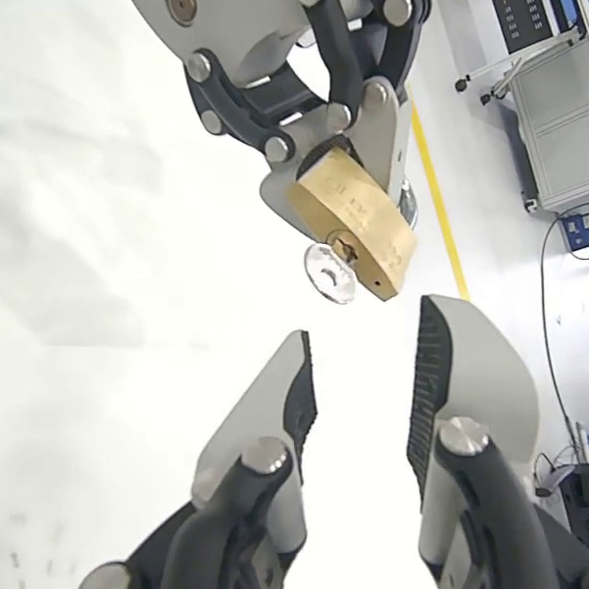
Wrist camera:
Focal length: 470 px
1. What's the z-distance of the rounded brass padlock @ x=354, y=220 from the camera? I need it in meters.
0.14
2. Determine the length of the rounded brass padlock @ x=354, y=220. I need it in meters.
0.04
